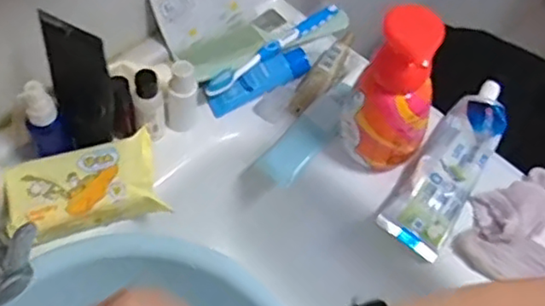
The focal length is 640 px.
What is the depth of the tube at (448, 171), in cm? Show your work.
Edge pixels: (498, 82), (402, 243)
Actual size across the line of sight ≈ 16.9 cm
Apparent size = √((498 − 402)² + (243 − 82)²) = 187 px
Distance = focal length × actual size ÷ apparent size = 640 × 16.9 ÷ 187 = 57.8 cm
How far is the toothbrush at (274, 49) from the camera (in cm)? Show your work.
Edge pixels: (205, 93), (336, 7)
Actual size across the line of sight ≈ 15.9 cm
Apparent size = √((336 − 205)² + (93 − 7)²) = 157 px
Distance = focal length × actual size ÷ apparent size = 640 × 15.9 ÷ 157 = 64.8 cm
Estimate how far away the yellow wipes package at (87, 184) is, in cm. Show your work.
Edge pixels: (7, 211), (154, 170)
Actual size across the line of sight ≈ 12.9 cm
Apparent size = √((154 − 7)² + (211 − 170)²) = 153 px
Distance = focal length × actual size ÷ apparent size = 640 × 12.9 ÷ 153 = 54.0 cm
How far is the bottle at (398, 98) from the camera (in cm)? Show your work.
Edge pixels: (433, 12), (362, 166)
Actual size across the line of sight ≈ 14.1 cm
Apparent size = √((433 − 362)² + (166 − 12)²) = 170 px
Distance = focal length × actual size ÷ apparent size = 640 × 14.1 ÷ 170 = 53.1 cm
